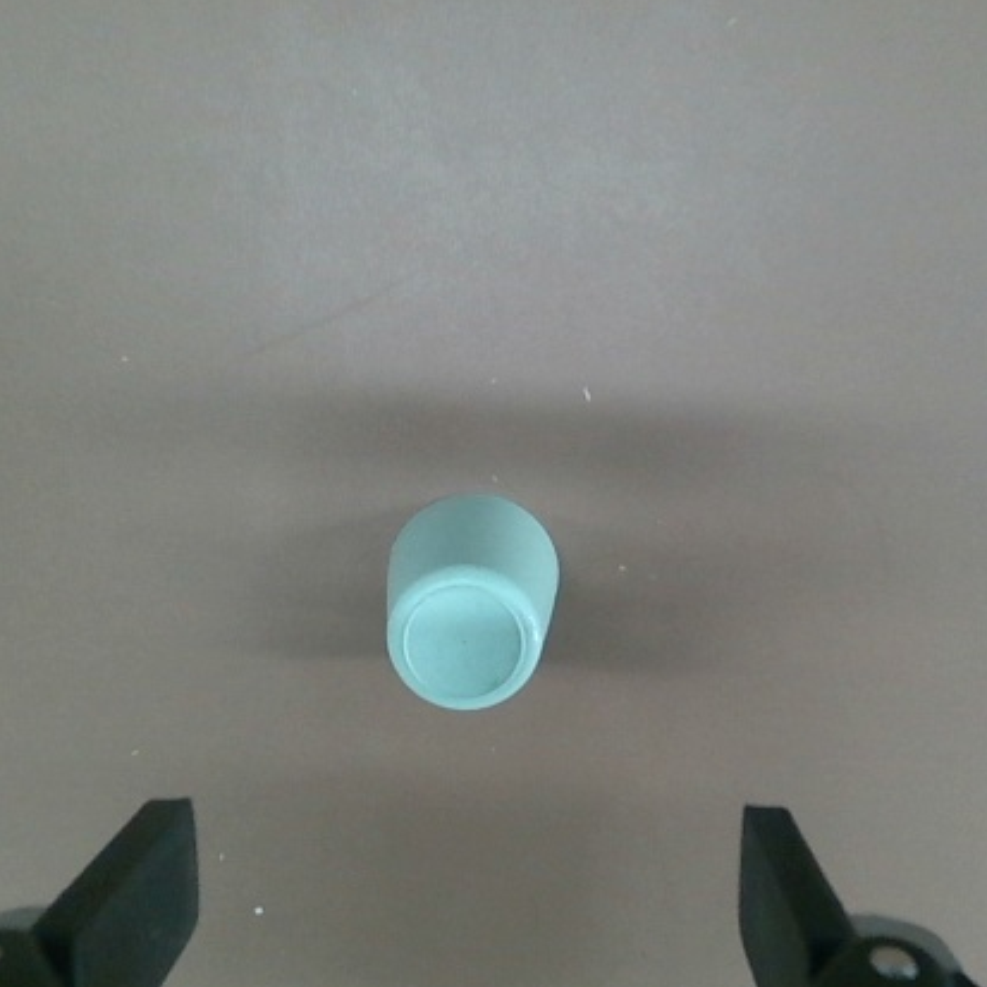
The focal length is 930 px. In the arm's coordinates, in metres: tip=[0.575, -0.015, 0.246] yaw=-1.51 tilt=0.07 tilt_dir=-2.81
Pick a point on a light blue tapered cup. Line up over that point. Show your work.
Light blue tapered cup: pixel (471, 560)
Going straight down, the gripper lands at: (494, 561)
Gap right in the picture ~ -0.008 m
Gap up in the picture ~ 0.000 m
Picture right, in the arm's axes = (cos(yaw), sin(yaw)) = (cos(-1.51), sin(-1.51)) = (0.061, -0.998)
Picture up, in the arm's axes = (-sin(yaw), cos(yaw)) = (0.998, 0.061)
Move = gap right * picture right + gap up * picture up = -0.008 * (0.061, -0.998) + 0.000 * (0.998, 0.061) = (0.000, 0.008) m
Goal = tip + move = (0.575, -0.015) + (0.000, 0.008) = (0.575, -0.007) m
Length of the move = sqrt(0.000**2 + 0.008**2) = 0.008 m
Lined up already (within 0.02 m)? 0.008 < 0.02, so yes
